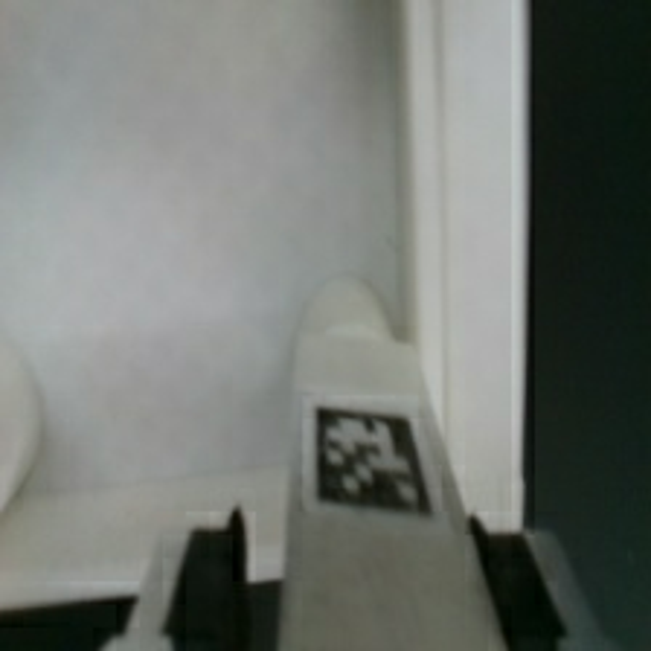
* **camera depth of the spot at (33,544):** 13.8 centimetres.
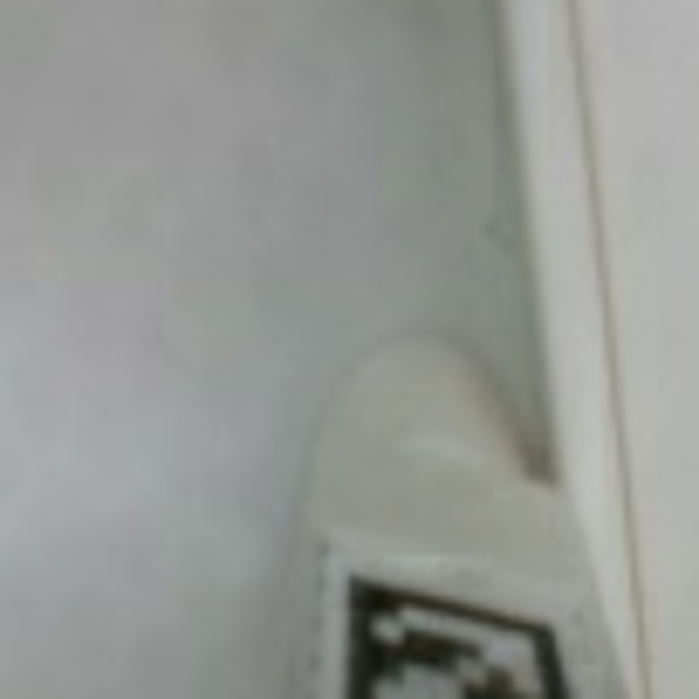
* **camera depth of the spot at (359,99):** 14.3 centimetres.
